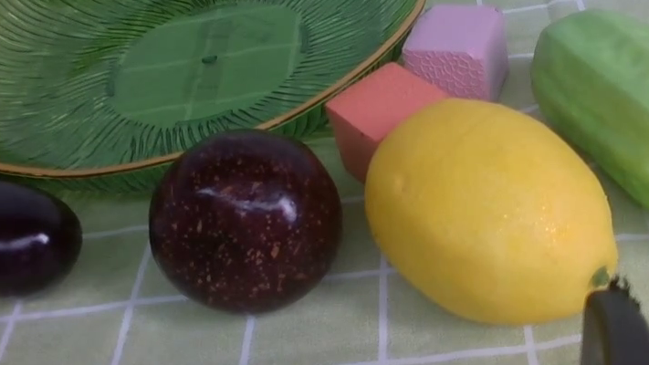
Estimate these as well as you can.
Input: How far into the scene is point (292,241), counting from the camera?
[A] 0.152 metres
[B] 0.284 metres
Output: B
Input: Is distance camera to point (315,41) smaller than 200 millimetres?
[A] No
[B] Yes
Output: A
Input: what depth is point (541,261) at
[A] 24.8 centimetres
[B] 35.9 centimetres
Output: A
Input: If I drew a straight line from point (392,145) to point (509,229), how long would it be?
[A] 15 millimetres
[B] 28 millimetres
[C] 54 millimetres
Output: C
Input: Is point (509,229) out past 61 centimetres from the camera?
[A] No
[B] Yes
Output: A
